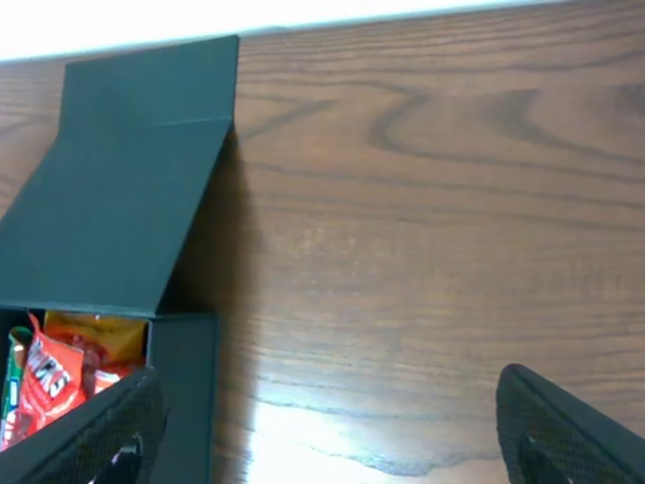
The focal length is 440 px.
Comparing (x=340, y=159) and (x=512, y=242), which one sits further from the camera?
(x=340, y=159)

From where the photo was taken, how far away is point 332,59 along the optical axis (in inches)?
13.89

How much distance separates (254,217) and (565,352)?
0.244 metres

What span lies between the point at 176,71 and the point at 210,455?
333mm

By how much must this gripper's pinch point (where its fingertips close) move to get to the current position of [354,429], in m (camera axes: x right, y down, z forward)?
(0.023, 0.101, 0.219)

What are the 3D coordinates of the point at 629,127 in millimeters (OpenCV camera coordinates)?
(200, -75, 280)

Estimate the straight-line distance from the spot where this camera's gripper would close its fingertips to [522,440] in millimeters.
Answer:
40

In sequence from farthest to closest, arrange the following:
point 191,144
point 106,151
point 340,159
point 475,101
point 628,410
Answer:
point 106,151 → point 191,144 → point 340,159 → point 475,101 → point 628,410

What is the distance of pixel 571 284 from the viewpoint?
0.281m

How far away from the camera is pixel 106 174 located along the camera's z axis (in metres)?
0.379

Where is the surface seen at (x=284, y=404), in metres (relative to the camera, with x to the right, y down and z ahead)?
(-0.029, 0.124, 0.333)

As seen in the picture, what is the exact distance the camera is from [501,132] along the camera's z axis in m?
0.305

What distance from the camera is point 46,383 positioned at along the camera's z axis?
1.070 feet

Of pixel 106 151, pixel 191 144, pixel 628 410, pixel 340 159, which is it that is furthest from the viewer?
pixel 106 151

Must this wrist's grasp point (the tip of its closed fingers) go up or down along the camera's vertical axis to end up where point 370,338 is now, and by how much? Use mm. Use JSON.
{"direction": "down", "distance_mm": 36}

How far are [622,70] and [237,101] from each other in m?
0.288

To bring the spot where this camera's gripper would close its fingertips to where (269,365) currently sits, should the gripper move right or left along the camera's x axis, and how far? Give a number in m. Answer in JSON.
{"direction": "left", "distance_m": 0.041}

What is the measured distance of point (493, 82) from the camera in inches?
12.22

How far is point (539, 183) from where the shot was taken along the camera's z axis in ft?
0.964

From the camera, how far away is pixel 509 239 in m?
0.296

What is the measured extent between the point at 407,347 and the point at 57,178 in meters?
0.342

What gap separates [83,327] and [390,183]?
0.282 metres

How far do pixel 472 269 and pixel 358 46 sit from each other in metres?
0.196

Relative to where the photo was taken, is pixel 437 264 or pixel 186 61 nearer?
pixel 437 264

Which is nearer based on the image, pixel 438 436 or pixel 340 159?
pixel 438 436

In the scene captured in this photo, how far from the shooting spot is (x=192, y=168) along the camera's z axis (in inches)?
13.80

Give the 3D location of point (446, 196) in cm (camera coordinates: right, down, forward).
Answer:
(8.9, -3.2, 31.2)
